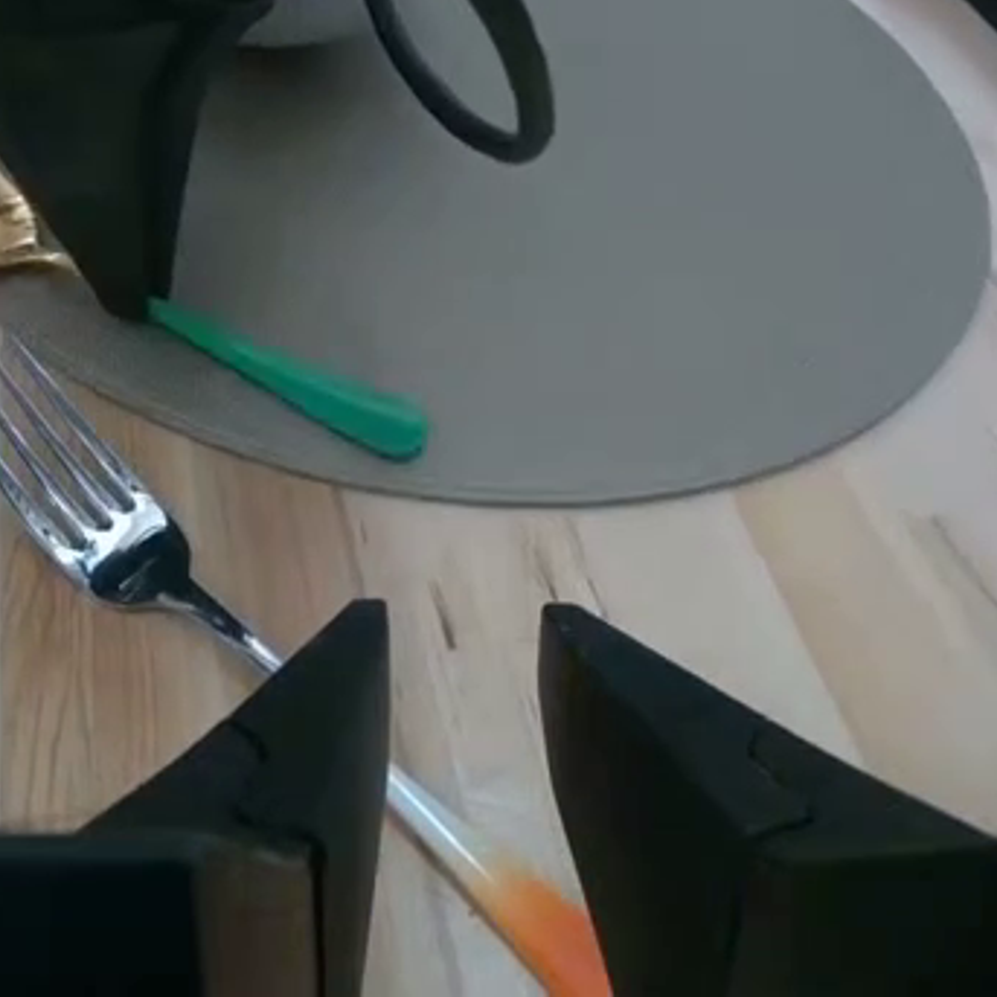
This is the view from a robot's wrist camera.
Along the gripper's forward direction, how far do the fingertips have left to the silver metal fork at pixel (91, 518)? Reply in plain English.

103 mm.

Does the end effector have to travel left to line up with the silver metal fork at pixel (91, 518)? True or false?

True.

